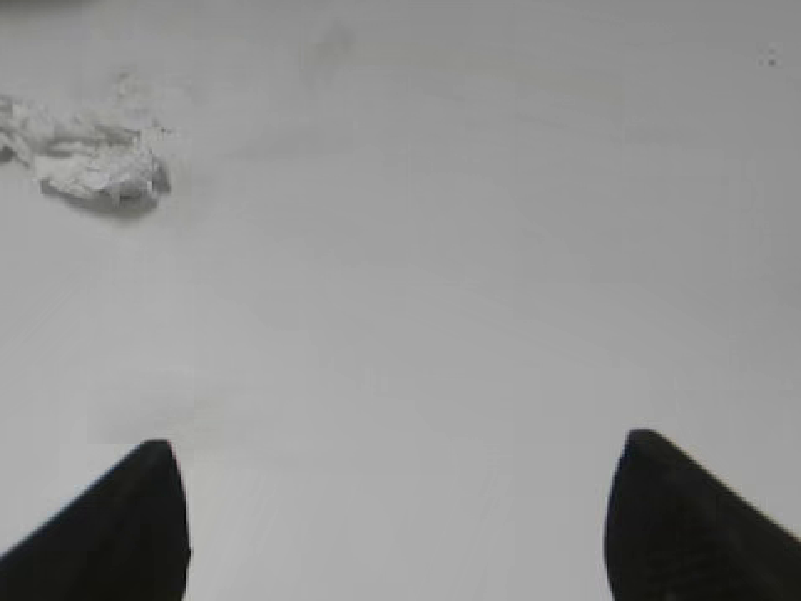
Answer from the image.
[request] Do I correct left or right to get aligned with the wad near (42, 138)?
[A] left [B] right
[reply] [A]
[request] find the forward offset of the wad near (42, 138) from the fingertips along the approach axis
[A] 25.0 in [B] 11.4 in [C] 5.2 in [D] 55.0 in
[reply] [B]
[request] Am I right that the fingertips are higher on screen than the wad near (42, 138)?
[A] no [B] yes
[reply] [A]
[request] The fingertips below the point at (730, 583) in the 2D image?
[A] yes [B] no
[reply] [B]
